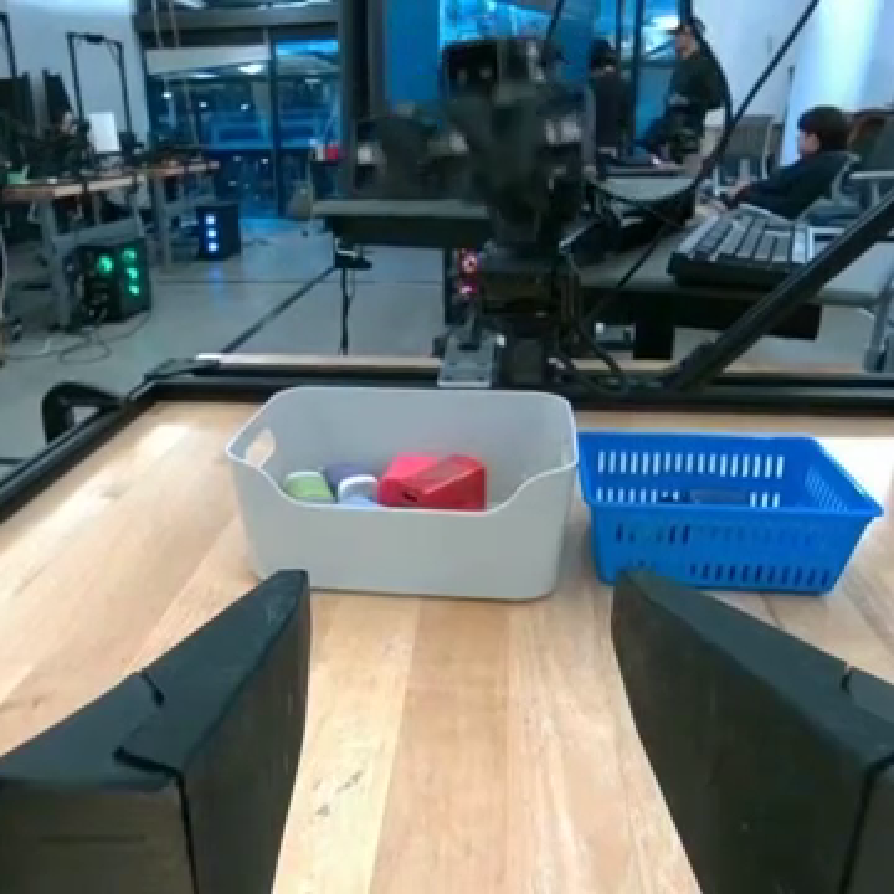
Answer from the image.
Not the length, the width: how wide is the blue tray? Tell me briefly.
0.142 metres wide.
